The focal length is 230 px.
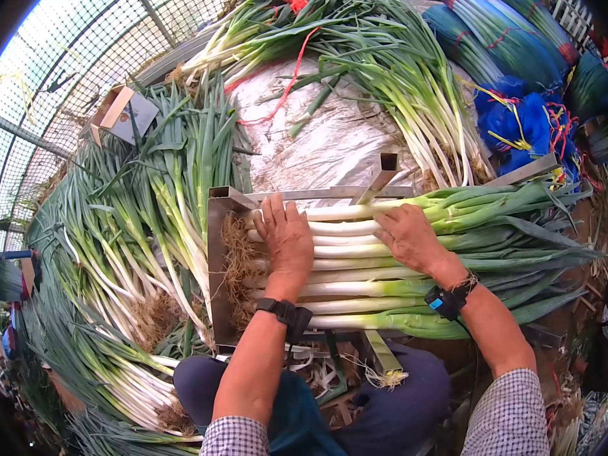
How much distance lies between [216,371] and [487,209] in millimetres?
581

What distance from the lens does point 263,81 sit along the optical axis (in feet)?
2.685

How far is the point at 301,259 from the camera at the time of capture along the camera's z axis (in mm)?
413

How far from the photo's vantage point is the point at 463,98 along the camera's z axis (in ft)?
2.331

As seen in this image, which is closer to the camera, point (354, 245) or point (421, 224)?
point (421, 224)

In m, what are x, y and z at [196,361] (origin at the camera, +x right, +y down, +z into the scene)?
(-0.201, 0.245, 0.348)

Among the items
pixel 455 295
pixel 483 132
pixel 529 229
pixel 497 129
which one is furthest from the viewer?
pixel 483 132

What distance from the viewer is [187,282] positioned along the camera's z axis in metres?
0.683

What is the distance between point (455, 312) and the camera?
1.030 feet

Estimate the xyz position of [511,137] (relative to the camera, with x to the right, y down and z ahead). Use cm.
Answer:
(77.5, -35.1, 56.9)

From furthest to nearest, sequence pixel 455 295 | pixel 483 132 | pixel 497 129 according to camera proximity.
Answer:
pixel 483 132 > pixel 497 129 > pixel 455 295

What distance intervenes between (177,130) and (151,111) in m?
0.160

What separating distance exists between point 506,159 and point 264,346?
3.329 ft

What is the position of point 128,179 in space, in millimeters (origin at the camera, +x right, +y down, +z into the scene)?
(-680, -191, 704)

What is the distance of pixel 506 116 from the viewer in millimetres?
566

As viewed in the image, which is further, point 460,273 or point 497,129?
point 497,129

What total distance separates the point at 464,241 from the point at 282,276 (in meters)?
0.354

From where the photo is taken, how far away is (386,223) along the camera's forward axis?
0.397 meters

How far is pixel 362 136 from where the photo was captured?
72.8 centimetres

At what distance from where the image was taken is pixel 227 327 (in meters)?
0.401

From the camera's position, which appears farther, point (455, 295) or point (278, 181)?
point (278, 181)

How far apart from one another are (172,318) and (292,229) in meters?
0.637

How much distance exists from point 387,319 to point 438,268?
15.2cm
